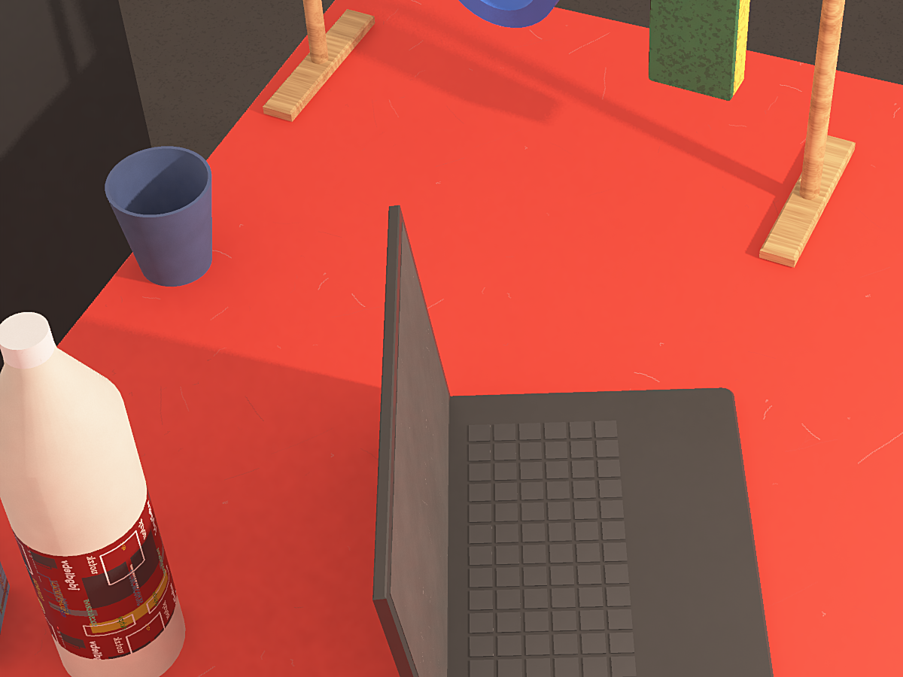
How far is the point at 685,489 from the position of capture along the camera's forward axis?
1.298 meters

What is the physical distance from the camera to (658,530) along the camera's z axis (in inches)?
50.15

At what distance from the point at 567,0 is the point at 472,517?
1769mm

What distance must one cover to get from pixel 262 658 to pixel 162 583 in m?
0.098

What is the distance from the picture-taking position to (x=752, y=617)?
1.219 meters

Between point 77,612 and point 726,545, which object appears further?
point 726,545

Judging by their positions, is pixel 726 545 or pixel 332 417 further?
pixel 332 417

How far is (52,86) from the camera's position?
1.923m

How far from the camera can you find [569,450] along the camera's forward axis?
1329 mm

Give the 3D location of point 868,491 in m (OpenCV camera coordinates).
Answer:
(0.304, 0.112, 1.303)

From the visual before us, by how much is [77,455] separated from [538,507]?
376 mm

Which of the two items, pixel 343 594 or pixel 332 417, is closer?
pixel 343 594

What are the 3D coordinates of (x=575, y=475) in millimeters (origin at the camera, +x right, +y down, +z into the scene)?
(91, 100, 1311)

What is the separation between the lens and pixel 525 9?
1.513 m

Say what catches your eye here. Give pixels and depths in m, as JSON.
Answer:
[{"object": "bottle", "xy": [83, 511], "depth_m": 1.079}]

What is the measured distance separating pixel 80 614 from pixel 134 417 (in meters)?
0.264

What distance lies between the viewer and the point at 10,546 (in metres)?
1.309

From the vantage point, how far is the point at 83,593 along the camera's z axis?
1.135m
